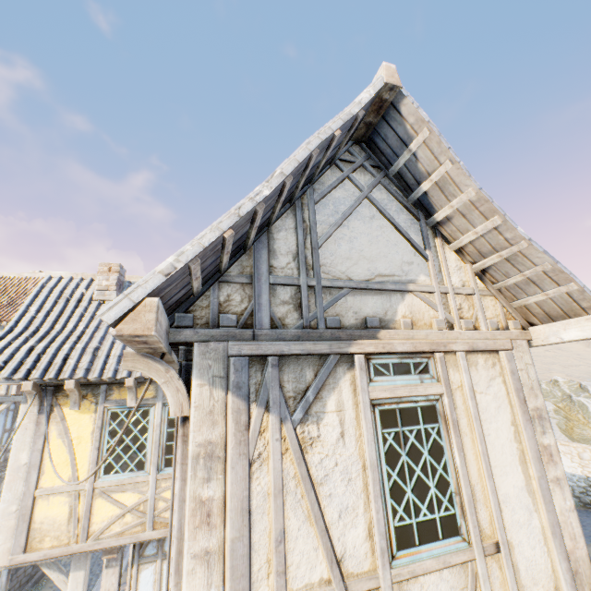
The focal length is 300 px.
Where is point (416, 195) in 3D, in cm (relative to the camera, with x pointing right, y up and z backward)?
(160, 132, -390)

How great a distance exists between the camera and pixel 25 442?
18.1 feet

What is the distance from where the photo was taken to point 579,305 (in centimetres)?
344

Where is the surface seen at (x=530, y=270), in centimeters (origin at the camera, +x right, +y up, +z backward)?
(281, 30, -354)

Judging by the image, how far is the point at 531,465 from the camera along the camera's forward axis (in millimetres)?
3199

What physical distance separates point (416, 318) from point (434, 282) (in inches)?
22.4

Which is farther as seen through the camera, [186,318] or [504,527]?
[504,527]

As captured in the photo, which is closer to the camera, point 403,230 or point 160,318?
point 160,318

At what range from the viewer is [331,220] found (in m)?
3.58

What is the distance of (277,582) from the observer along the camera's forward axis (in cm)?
221

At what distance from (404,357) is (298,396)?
1.26 meters

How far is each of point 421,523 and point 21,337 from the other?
25.9 feet

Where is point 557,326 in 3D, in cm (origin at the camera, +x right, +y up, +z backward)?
(323, -38, -364)

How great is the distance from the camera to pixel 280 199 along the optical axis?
2754 mm

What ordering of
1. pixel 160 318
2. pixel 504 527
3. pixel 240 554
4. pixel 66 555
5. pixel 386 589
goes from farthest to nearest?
pixel 66 555, pixel 504 527, pixel 386 589, pixel 240 554, pixel 160 318

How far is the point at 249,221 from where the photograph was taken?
252cm

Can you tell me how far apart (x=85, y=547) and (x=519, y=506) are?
686 cm

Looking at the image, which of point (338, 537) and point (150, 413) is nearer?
point (338, 537)

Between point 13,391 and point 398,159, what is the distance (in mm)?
16183

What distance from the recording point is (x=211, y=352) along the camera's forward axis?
2607mm

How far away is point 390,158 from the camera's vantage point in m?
3.94

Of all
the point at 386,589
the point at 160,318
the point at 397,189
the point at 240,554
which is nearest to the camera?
the point at 160,318

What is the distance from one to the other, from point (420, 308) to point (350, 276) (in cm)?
97
